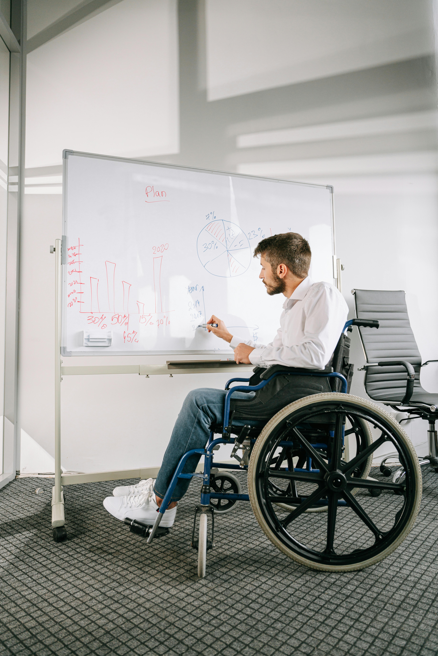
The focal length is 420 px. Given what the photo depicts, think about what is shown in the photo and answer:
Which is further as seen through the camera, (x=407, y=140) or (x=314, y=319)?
(x=407, y=140)

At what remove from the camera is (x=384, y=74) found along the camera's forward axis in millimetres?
2898

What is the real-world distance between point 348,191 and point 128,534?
2399mm

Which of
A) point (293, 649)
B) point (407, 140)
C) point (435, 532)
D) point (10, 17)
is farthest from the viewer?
point (407, 140)

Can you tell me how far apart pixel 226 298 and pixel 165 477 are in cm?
100

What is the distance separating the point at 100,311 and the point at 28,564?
98 centimetres

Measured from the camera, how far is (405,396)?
2.13 meters

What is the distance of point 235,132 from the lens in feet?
8.51

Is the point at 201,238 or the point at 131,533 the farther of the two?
the point at 201,238

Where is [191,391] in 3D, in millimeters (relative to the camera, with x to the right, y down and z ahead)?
(-89, 206, 1369)

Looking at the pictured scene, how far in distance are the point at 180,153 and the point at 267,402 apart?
178cm

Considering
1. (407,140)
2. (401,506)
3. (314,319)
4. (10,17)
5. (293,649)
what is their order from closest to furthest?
1. (293,649)
2. (314,319)
3. (401,506)
4. (10,17)
5. (407,140)

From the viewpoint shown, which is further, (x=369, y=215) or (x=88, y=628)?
(x=369, y=215)

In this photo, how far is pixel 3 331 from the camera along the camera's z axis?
2.24 metres

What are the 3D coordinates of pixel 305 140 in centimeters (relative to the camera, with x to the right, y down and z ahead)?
(55, -121, 272)

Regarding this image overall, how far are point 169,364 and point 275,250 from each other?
2.30 ft

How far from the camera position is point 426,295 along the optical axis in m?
2.96

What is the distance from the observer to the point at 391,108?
9.55 ft

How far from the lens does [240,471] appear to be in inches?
97.4

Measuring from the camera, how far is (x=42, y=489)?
2.08 meters

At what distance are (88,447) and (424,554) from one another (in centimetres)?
169

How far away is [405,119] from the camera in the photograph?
9.65 ft

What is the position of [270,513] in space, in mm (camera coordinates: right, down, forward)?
(149, 536, 1218)
